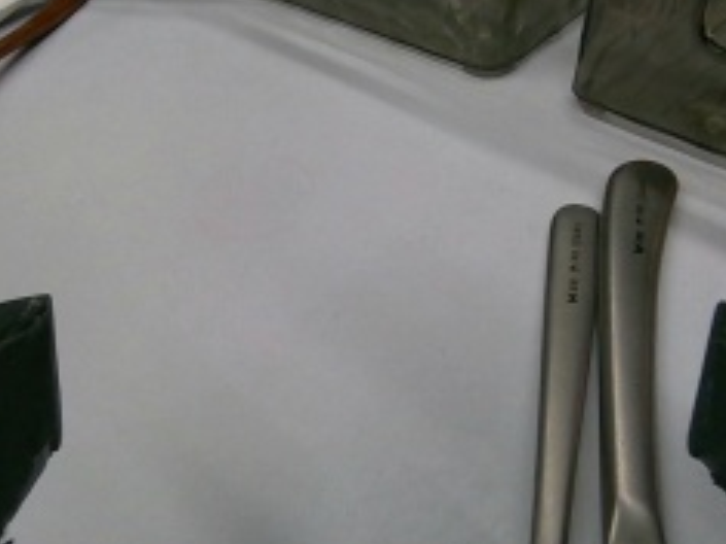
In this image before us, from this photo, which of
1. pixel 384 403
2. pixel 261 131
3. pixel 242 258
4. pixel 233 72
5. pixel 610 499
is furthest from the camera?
pixel 233 72

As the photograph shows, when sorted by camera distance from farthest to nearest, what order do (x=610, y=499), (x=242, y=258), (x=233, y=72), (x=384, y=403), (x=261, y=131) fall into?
(x=233, y=72), (x=261, y=131), (x=242, y=258), (x=384, y=403), (x=610, y=499)

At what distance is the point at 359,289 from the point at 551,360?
5.2cm

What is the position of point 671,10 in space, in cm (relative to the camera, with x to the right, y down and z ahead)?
(8.1, -6.9, 18.5)

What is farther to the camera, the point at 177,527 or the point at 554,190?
the point at 554,190

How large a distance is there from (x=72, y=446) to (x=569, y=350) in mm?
119

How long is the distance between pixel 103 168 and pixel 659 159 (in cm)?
17.9

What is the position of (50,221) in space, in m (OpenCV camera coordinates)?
(-0.103, -0.017, 0.213)

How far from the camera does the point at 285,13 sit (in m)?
0.291

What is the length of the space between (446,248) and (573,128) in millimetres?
65

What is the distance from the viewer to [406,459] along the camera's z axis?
0.479 feet

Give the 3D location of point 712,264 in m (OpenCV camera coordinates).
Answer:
(0.086, -0.002, 0.175)

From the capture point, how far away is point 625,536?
0.129 meters

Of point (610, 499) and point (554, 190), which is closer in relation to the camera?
point (610, 499)

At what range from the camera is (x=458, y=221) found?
19.4cm

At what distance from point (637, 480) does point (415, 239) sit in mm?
84

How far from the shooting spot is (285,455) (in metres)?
0.149

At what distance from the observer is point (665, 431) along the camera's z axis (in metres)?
0.146

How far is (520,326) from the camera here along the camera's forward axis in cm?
16.7

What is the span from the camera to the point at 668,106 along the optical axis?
0.664ft

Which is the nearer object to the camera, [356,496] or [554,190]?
[356,496]

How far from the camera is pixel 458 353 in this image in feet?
0.535

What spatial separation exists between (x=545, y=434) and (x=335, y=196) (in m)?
0.096
